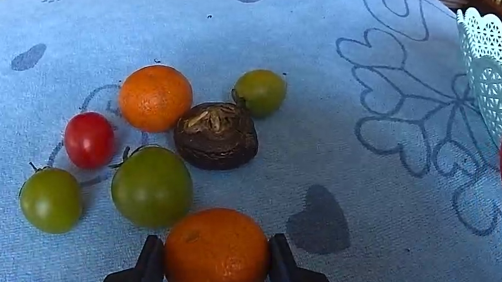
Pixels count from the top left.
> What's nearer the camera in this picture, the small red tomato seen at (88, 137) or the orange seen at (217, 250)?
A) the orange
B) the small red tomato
A)
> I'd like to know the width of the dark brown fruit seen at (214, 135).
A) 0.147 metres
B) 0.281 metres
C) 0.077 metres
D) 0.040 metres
D)
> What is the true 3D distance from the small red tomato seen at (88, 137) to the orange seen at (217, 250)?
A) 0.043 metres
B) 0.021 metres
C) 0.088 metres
C)
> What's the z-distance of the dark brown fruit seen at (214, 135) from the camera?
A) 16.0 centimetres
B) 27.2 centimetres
A)
